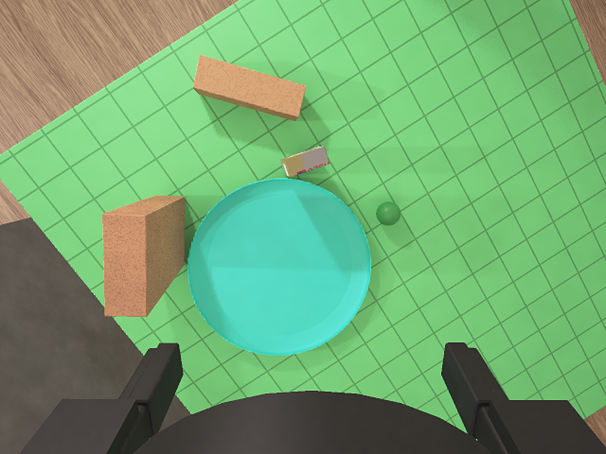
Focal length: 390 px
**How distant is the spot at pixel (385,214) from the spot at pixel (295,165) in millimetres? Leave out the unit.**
159

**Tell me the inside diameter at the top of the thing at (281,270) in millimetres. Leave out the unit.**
250

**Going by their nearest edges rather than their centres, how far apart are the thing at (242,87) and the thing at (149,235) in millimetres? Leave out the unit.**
133

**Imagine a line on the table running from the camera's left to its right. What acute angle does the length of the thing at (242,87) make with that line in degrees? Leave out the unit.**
15

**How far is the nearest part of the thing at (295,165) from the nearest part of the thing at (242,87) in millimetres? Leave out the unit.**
41

